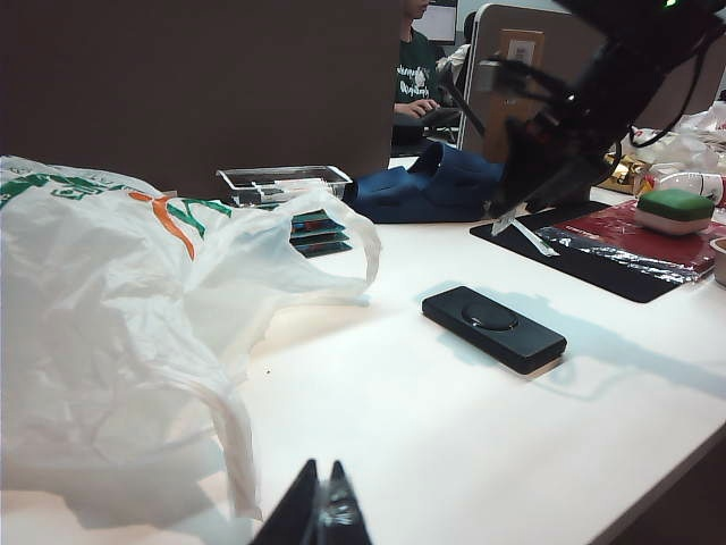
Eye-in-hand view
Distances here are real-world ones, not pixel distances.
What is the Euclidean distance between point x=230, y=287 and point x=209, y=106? approximately 35.0 centimetres
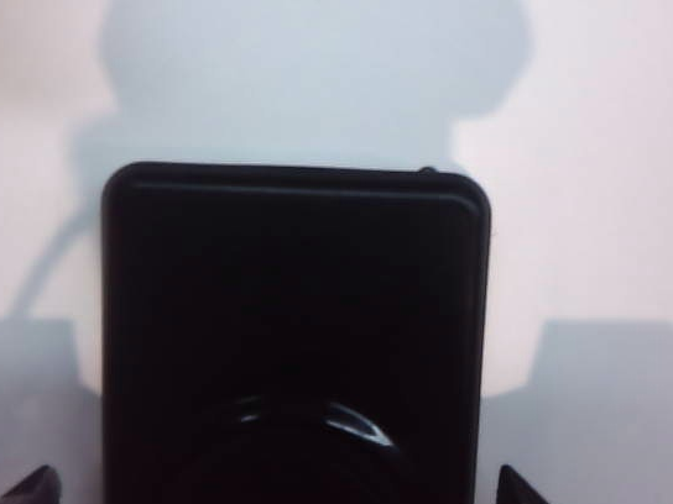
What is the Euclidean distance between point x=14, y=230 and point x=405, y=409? approximately 8.8 centimetres
